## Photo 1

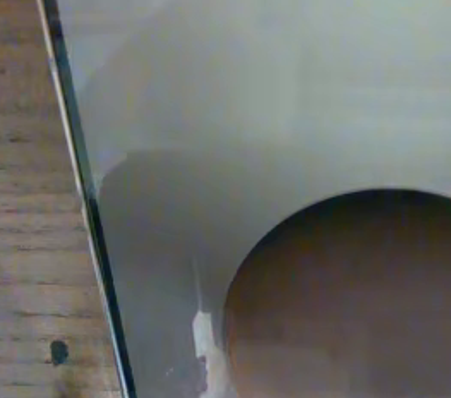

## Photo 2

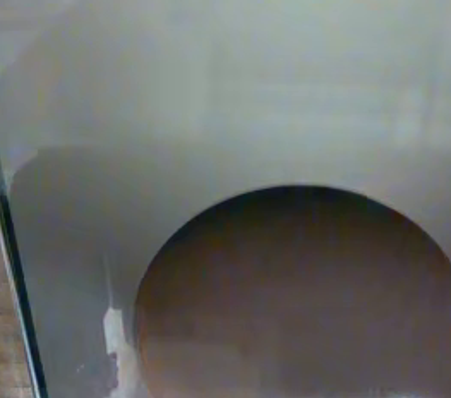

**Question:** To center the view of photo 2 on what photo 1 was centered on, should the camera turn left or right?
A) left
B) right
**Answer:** A

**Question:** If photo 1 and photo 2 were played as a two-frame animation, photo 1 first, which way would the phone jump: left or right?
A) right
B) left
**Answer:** B

